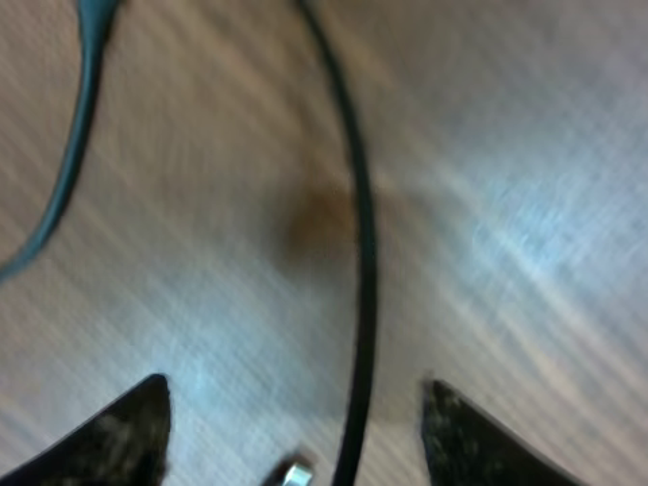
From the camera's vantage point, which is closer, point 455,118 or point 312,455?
point 455,118

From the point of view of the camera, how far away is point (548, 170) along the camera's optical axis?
11.7 centimetres

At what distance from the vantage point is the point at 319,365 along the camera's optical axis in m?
0.135

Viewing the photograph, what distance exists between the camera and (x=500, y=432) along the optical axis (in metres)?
0.070

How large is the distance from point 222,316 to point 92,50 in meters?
0.084

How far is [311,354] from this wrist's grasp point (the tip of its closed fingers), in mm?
39

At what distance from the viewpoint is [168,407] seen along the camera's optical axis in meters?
0.093

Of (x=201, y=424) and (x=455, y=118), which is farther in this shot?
(x=201, y=424)

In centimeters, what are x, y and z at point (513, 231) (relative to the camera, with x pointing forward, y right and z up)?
(12.1, 5.1, 0.3)

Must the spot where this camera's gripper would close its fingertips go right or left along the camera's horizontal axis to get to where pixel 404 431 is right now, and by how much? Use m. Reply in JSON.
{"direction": "right", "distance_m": 0.031}

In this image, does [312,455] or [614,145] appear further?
[312,455]

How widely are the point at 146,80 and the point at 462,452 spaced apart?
118 mm

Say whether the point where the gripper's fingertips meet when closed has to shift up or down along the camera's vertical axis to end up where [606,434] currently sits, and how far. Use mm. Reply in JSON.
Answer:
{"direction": "down", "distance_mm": 22}

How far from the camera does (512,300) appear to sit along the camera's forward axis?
0.125 metres

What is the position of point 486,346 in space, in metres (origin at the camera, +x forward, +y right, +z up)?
(0.129, 0.047, -0.030)

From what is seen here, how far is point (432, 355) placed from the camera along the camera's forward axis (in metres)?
0.131

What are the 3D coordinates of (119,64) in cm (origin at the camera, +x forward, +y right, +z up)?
(12.0, -5.7, 5.0)

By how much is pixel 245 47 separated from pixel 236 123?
2.0cm

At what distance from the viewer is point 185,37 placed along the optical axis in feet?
0.382

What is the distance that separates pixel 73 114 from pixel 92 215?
0.030m

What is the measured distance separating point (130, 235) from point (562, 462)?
14.8 cm

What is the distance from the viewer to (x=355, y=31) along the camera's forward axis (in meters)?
0.113

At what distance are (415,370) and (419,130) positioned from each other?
0.229 feet

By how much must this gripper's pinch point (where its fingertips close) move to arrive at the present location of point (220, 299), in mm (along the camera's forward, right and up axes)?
(38, -26, 17)

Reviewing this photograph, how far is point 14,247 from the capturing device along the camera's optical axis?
135 millimetres
